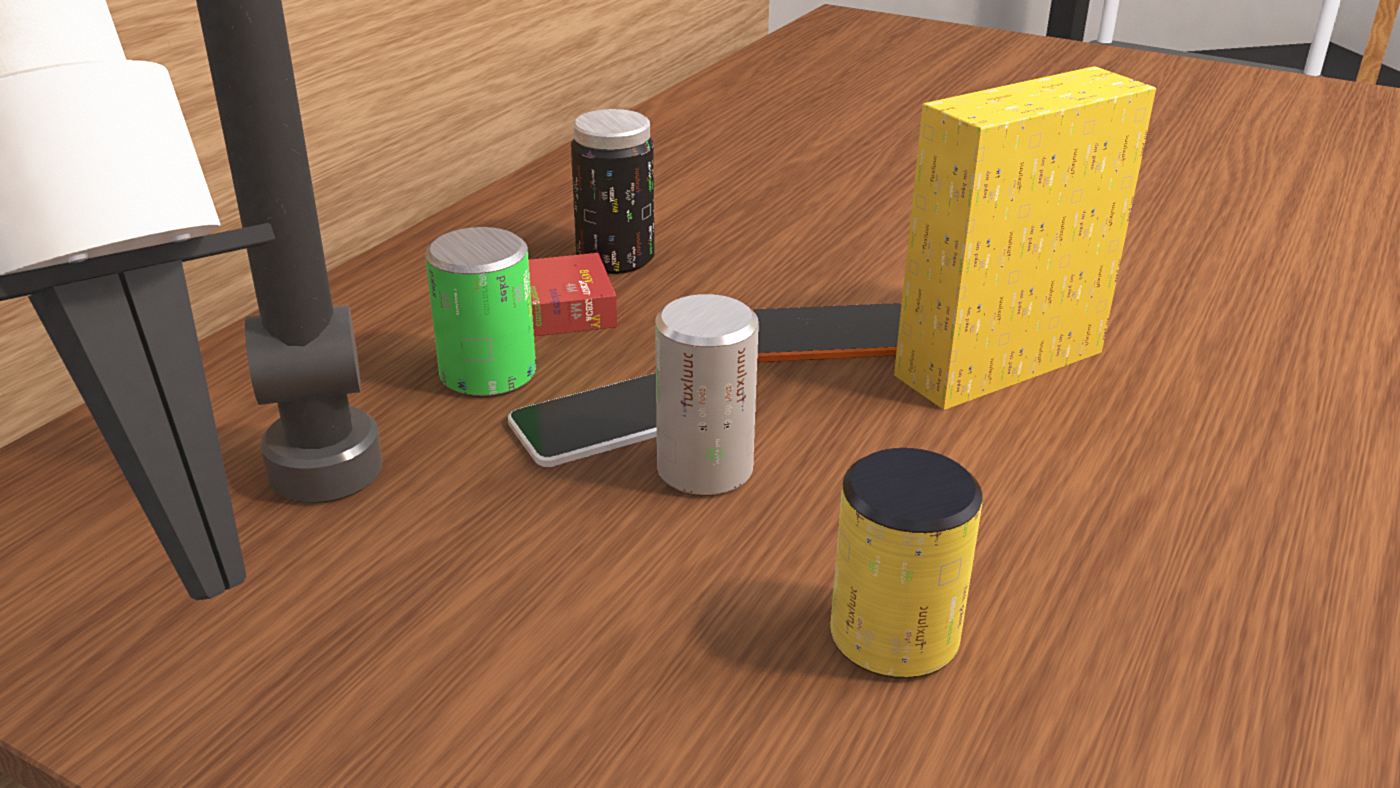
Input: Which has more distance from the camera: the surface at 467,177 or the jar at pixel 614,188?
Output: the surface at 467,177
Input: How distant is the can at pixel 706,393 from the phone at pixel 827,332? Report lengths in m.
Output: around 0.250 m
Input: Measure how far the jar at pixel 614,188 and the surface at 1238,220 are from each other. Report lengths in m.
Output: around 0.627 m
